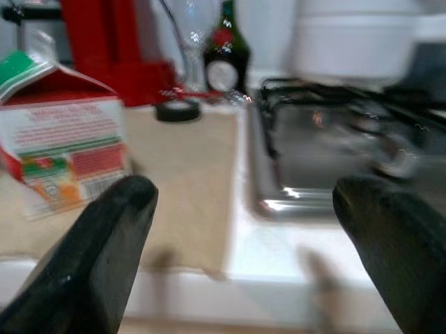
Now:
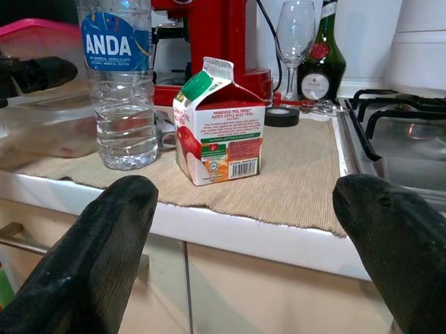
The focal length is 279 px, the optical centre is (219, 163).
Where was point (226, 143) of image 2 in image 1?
[67, 156]
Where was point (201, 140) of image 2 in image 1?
[18, 156]
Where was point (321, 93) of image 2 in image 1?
[229, 84]
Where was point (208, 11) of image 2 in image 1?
out of view
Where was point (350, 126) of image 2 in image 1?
[254, 119]
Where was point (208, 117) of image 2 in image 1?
[24, 121]
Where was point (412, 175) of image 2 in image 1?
[311, 174]
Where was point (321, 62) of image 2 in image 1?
[225, 49]
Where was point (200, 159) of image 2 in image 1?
[25, 183]
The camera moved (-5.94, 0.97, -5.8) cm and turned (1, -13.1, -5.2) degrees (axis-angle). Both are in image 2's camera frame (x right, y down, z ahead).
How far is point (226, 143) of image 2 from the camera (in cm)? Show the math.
In image 1: (67, 156)
Lens distortion: small
Without the rotation = (67, 156) rotated by (-1, 13.1, 5.2) degrees = (143, 152)
Parallax in x = 143 − 226 = -83 px
Pixels from centre = 143 − 219 = -76 px
Depth = (focal length × move right − pixels from centre × move ahead) / parallax = (279 × (-5.94) − (-76) × (-5.8)) / (-83) = (-1657.26 − 440.8) / (-83) = -2098.06 / (-83) = 25.3 cm
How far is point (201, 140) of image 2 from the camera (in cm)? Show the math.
In image 1: (18, 156)
Lens distortion: small
Without the rotation = (18, 156) rotated by (-1, 13.1, 5.2) degrees = (104, 148)
Parallax in x = 104 − 201 = -97 px
Pixels from centre = 104 − 219 = -115 px
Depth = (focal length × move right − pixels from centre × move ahead) / parallax = (279 × (-5.94) − (-115) × (-5.8)) / (-97) = (-1657.26 − 667) / (-97) = -2324.26 / (-97) = 24.0 cm
